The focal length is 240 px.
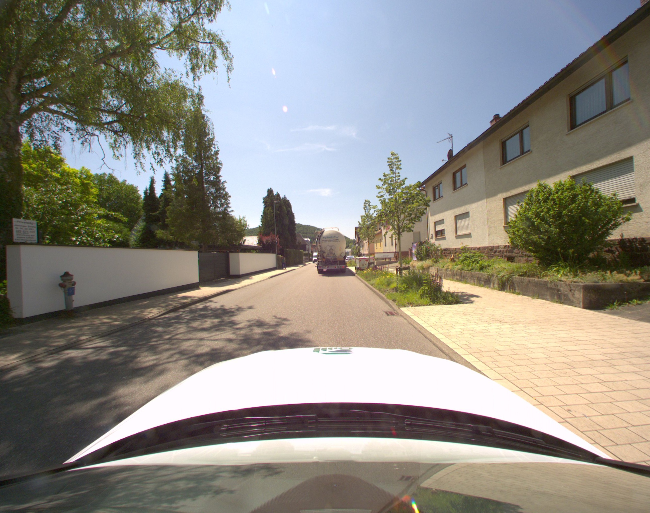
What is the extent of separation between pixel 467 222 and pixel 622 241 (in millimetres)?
8294

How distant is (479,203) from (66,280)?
17.2 meters

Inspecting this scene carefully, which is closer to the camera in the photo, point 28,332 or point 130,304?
point 28,332

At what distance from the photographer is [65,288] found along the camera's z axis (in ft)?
19.7

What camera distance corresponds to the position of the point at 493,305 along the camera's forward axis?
622 cm

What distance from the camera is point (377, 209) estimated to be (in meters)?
9.04

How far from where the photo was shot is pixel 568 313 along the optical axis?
203 inches

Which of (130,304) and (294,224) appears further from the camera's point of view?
(294,224)

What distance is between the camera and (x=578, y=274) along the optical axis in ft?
19.9

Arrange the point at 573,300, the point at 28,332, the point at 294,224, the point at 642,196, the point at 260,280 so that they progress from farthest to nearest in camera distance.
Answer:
the point at 294,224 > the point at 260,280 > the point at 642,196 > the point at 573,300 > the point at 28,332

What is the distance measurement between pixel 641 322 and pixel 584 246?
294cm

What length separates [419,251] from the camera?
17857 millimetres

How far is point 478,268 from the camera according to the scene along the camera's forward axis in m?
9.73

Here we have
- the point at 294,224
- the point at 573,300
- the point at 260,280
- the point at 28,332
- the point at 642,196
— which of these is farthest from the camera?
the point at 294,224

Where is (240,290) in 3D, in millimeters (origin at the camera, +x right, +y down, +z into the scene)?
(-4298, 1688, 11752)

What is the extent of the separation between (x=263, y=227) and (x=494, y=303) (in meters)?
35.4

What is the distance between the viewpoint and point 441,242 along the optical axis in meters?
18.7

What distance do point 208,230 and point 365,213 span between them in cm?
1174

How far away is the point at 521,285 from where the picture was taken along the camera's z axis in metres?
7.32

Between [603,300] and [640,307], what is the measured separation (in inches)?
21.5

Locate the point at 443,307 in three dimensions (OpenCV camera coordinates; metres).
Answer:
(3.06, 1.38, 6.51)

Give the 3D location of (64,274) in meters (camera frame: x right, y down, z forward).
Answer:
(-6.73, 0.50, 6.18)
